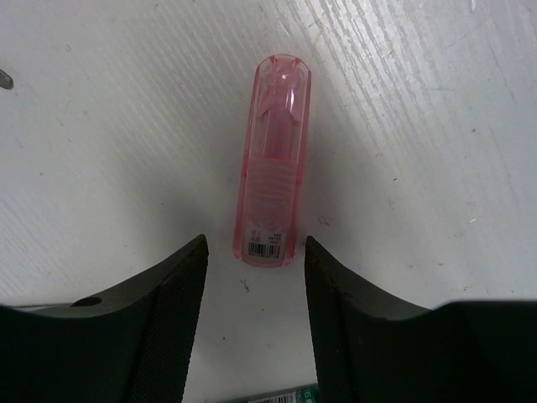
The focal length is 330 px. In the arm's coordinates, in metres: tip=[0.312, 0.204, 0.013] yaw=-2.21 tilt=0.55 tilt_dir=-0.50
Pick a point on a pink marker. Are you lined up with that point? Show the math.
Pink marker: pixel (277, 136)
Going straight down, the gripper lands at: (254, 243)
Offset right in the image ≈ 0.009 m
Offset up in the image ≈ 0.049 m
Image right, in the arm's axes = (cos(yaw), sin(yaw)) = (cos(-2.21), sin(-2.21)) = (-0.597, -0.803)
Image up, in the arm's axes = (-sin(yaw), cos(yaw)) = (0.803, -0.597)
Move = offset right × image right + offset up × image up = 0.009 × (-0.597, -0.803) + 0.049 × (0.803, -0.597) = (0.034, -0.036) m
New position = tip + move = (0.312, 0.204) + (0.034, -0.036) = (0.346, 0.168) m
Distance to move = √(0.034² + (-0.036)²) = 0.050 m
Lined up (within 0.02 m)? 0.050 ≥ 0.02, so no
